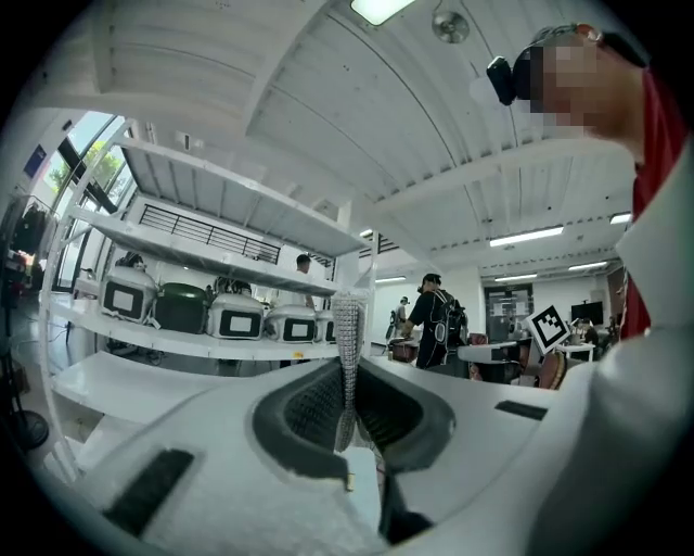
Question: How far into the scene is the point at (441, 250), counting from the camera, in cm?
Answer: 351.2 cm.

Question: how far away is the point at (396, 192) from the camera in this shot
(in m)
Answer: 2.127 m.

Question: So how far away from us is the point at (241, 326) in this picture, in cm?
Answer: 82.9 cm.

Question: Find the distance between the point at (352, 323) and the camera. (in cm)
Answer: 9.3 cm.

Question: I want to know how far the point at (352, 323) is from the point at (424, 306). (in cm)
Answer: 162.1 cm.

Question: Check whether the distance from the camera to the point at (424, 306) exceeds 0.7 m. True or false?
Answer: True.

